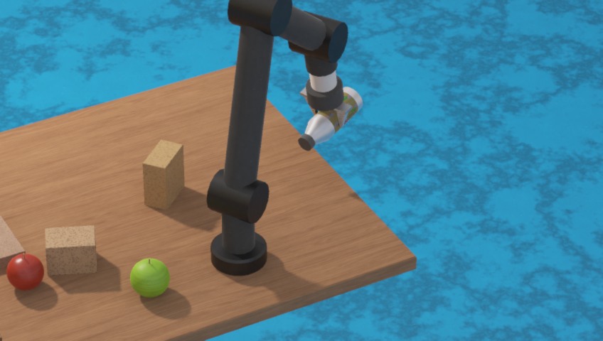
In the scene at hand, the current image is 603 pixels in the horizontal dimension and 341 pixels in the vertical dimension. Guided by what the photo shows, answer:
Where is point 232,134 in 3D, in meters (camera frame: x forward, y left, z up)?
(3.592, 0.118, 0.061)

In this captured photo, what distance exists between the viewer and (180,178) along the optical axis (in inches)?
153.05

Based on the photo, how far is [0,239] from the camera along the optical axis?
3749 mm

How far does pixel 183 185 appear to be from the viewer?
391.0 cm

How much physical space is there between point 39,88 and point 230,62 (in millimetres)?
497

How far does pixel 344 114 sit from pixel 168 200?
35.6 centimetres

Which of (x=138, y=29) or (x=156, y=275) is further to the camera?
(x=138, y=29)

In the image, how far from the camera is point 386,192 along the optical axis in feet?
16.43

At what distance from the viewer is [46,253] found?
367.3 cm

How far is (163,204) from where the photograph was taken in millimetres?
3852

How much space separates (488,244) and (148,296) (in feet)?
4.57

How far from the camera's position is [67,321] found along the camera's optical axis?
11.814ft

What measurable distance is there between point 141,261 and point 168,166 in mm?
246

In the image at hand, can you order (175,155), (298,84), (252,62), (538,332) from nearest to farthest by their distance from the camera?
(252,62), (175,155), (538,332), (298,84)

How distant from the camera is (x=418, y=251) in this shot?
4.82 metres

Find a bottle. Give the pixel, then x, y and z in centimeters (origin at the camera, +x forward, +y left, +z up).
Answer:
(328, 121), at (388.7, -5.0, 8.9)

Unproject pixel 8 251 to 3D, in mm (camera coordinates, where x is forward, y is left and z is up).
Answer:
(3721, 515, -143)

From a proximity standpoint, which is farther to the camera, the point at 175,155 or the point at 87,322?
the point at 175,155
